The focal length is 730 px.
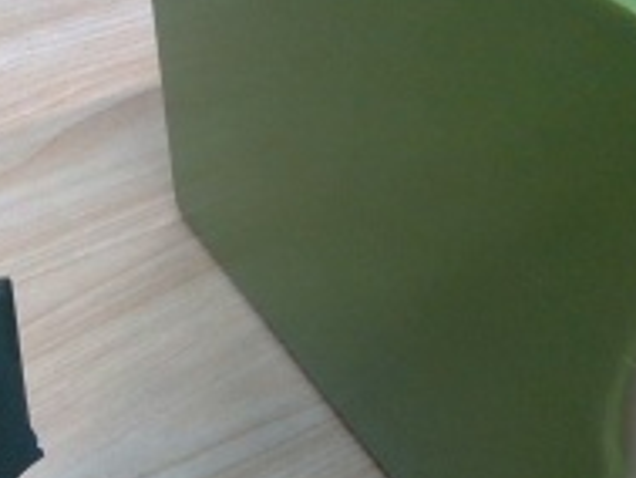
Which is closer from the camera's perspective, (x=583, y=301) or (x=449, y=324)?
(x=583, y=301)

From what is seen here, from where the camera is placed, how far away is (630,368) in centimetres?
9.5

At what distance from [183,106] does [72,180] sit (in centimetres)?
6.7

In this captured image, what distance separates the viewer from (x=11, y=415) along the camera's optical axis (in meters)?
0.085

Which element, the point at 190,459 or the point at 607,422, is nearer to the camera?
the point at 607,422

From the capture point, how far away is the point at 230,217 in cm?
19.2

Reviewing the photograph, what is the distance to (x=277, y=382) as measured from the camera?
191 mm

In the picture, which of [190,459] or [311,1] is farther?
[190,459]

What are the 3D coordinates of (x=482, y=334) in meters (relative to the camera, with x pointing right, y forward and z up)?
(0.026, 0.116, -0.015)

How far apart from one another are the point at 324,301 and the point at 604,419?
7.4cm

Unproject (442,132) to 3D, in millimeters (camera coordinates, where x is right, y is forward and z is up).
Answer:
(18, 106, 15)

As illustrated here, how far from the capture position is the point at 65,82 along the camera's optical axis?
0.894 feet

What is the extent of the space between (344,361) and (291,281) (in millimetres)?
23

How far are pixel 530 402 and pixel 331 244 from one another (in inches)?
2.09

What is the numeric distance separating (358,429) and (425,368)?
0.046 meters

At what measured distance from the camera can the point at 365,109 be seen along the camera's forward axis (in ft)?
0.397

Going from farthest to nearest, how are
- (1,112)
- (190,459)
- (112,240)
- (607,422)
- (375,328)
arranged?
(1,112) > (112,240) > (190,459) > (375,328) > (607,422)

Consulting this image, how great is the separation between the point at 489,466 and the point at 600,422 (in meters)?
0.035

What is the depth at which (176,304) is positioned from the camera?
0.206 meters

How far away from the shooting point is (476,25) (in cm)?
9.3

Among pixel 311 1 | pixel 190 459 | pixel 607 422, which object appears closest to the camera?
pixel 607 422

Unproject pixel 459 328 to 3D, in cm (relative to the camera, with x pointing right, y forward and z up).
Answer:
(2.4, 12.2, -1.5)

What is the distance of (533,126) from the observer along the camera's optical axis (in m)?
0.091
